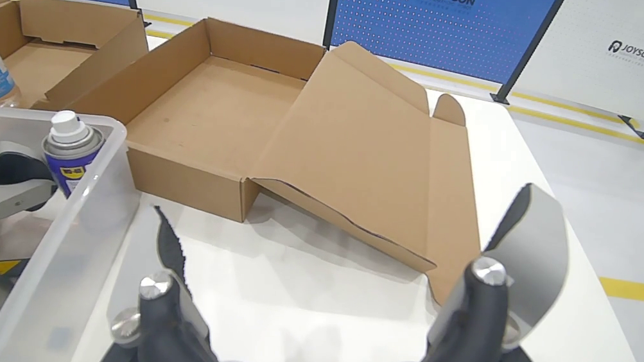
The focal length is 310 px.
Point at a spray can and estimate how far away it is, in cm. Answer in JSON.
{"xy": [73, 144], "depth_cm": 23.0}
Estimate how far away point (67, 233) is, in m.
0.204
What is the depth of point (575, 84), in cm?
219.3
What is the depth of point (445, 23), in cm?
205.6
